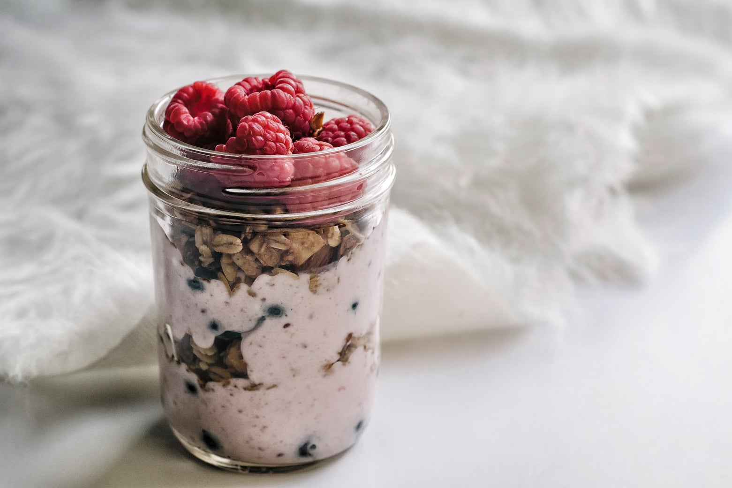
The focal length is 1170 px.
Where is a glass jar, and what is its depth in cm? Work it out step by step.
Pixel: (268, 290)
Opposite edges: (260, 469), (304, 79)
Size in pixels = √((304 - 260)² + (469 - 79)²) = 392 px
True size ≈ 11.0 cm
Depth = focal length · true size / size in pixels = 1170 · 11.0 / 392 = 32.8 cm
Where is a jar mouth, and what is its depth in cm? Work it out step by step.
Pixel: (243, 164)
Opposite edges: (144, 168), (392, 144)
Size in pixels = √((392 - 144)² + (168 - 144)²) = 249 px
True size ≈ 6.8 cm
Depth = focal length · true size / size in pixels = 1170 · 6.8 / 249 = 32.0 cm
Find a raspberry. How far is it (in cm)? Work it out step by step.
Pixel: (274, 100)
Opposite edges: (228, 88), (314, 111)
Size in pixels = √((314 - 228)² + (111 - 88)²) = 89 px
True size ≈ 2.5 cm
Depth = focal length · true size / size in pixels = 1170 · 2.5 / 89 = 32.9 cm
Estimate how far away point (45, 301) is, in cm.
39.7
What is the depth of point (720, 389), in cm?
40.1
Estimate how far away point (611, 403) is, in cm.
39.1
